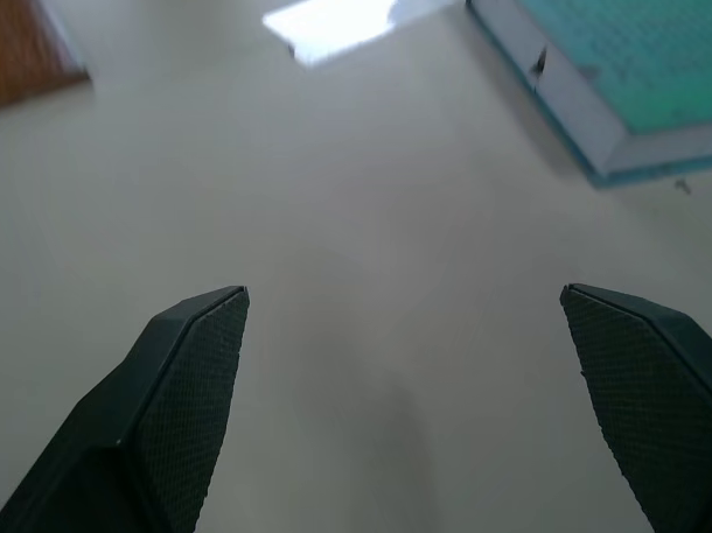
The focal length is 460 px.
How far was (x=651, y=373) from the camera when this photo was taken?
7.0 centimetres

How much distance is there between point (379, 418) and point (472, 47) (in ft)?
0.738

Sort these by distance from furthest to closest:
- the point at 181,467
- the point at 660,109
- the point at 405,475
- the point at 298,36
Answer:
the point at 298,36
the point at 660,109
the point at 405,475
the point at 181,467

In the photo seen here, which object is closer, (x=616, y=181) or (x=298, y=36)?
(x=616, y=181)

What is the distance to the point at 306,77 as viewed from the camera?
0.241 meters

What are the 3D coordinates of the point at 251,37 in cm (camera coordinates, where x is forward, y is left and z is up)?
(26.2, 5.9, 13.0)

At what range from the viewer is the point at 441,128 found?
22.2 centimetres

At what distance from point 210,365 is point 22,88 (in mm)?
219

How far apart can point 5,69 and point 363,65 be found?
0.179 metres

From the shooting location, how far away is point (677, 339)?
0.068m

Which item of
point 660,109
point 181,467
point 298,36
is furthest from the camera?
point 298,36

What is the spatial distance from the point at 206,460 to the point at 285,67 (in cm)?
22.1

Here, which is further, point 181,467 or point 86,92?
point 86,92

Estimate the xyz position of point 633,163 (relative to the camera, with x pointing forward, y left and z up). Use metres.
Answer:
(0.208, -0.127, 0.047)

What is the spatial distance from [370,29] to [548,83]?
0.353 ft

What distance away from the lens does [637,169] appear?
0.691ft

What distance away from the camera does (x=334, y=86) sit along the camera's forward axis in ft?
0.779

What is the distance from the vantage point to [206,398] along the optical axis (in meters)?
0.075

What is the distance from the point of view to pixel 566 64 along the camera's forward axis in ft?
0.714

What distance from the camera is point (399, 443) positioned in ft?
0.423

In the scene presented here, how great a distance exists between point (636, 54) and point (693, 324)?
0.663ft

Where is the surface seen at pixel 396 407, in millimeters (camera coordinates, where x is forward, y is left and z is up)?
(137, -12, -42)

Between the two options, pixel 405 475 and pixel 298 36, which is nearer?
pixel 405 475
